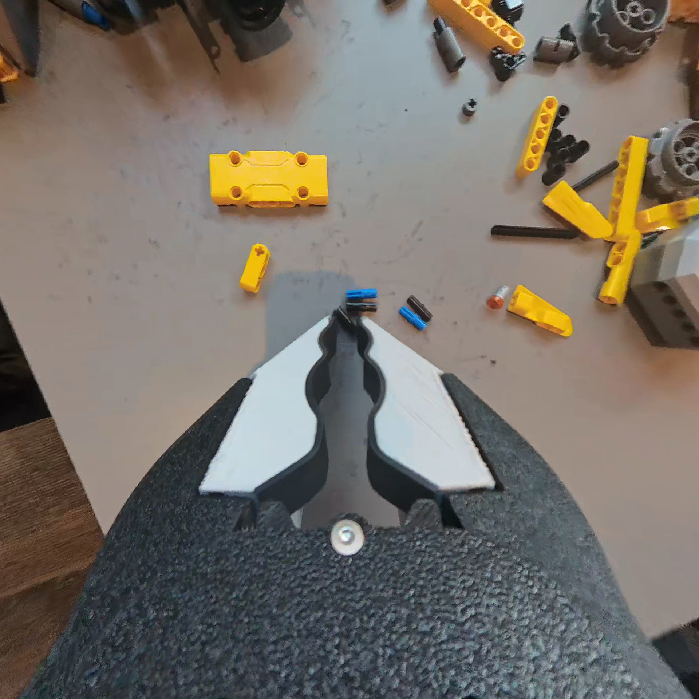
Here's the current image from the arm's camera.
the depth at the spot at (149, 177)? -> I'd say 147 millimeters.
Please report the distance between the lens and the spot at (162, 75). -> Roughly 146 millimeters from the viewpoint.
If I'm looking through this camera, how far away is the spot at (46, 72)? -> That's 142 millimeters.
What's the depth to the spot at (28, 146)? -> The spot at (28, 146) sits about 143 millimeters away.
